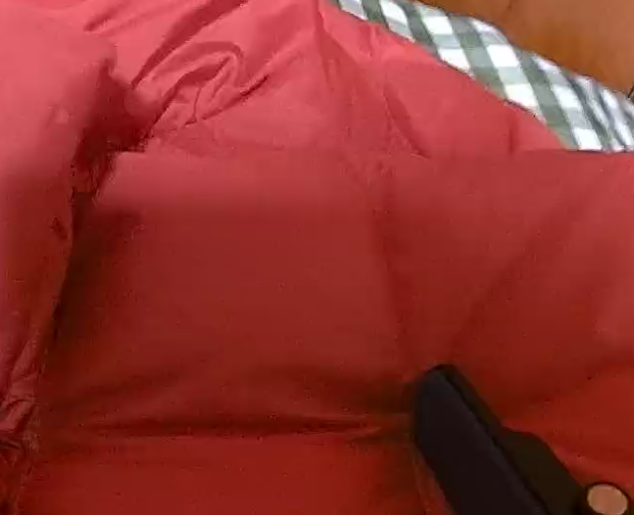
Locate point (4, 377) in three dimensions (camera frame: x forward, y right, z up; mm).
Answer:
(97, -56, -23)

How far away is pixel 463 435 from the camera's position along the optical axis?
10.1cm

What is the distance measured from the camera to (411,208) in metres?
0.14

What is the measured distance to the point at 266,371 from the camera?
0.12 meters

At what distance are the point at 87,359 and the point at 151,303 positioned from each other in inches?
0.67

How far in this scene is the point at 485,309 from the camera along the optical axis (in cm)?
13.6

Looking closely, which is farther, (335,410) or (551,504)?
(335,410)

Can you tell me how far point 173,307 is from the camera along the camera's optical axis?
11.6cm

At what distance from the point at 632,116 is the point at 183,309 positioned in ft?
1.11

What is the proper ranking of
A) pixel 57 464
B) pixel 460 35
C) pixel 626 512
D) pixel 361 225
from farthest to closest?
pixel 460 35
pixel 361 225
pixel 57 464
pixel 626 512

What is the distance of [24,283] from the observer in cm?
10.1

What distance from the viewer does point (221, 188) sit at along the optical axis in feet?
0.43

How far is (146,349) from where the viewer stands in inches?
4.38

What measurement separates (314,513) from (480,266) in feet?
0.22

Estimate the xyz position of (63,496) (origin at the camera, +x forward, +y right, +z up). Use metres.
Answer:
(0.096, -0.043, -0.045)

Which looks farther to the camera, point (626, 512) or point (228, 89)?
point (228, 89)

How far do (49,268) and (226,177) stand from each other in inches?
1.77

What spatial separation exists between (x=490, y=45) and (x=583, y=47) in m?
0.13

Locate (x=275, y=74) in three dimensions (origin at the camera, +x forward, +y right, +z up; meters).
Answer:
(0.153, -0.010, 0.048)

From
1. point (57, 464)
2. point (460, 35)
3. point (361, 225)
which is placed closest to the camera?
point (57, 464)

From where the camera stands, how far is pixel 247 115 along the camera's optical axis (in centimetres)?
14.7

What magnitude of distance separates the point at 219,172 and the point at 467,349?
0.07m

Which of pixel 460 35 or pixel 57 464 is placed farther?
pixel 460 35
